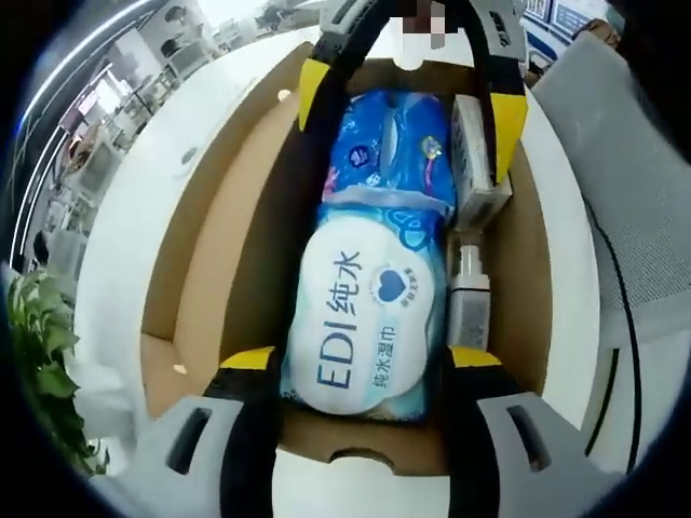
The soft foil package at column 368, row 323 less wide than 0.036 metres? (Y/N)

N.

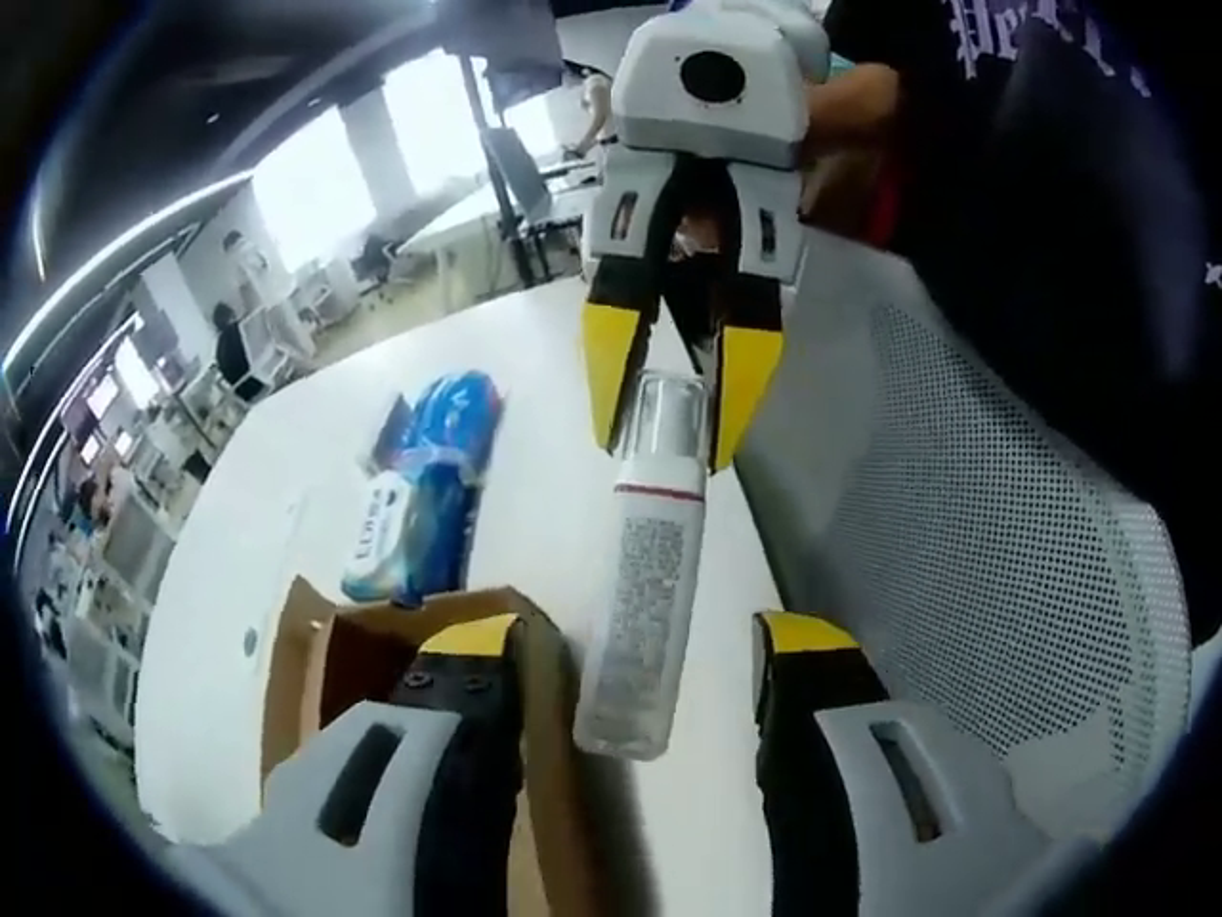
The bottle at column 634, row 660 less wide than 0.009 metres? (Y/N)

N.

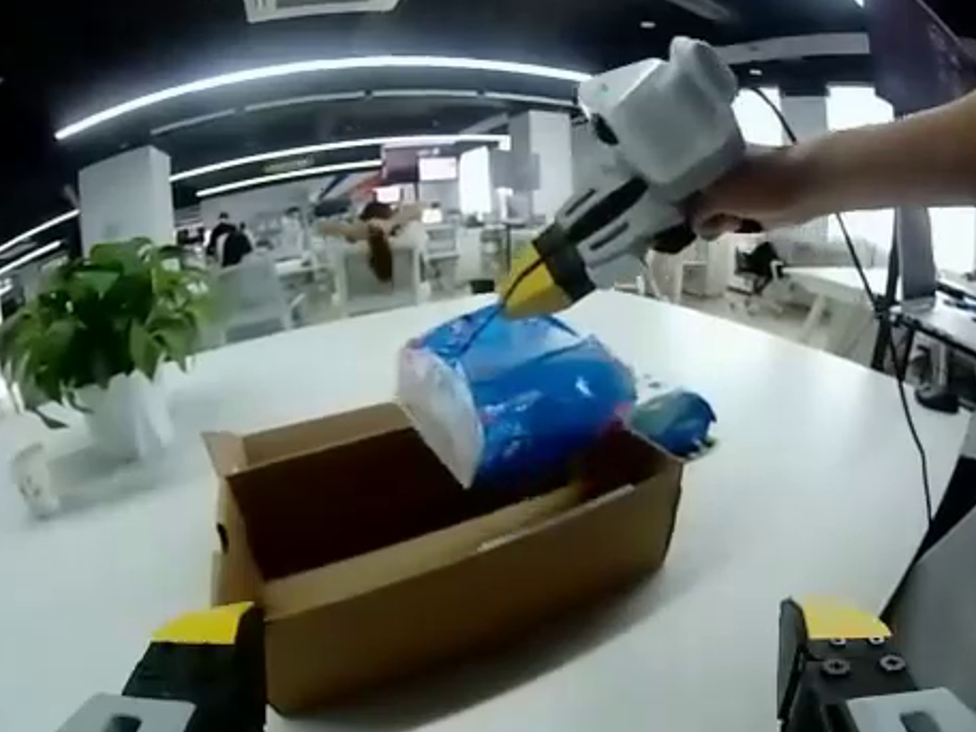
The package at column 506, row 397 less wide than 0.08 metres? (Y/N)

N.

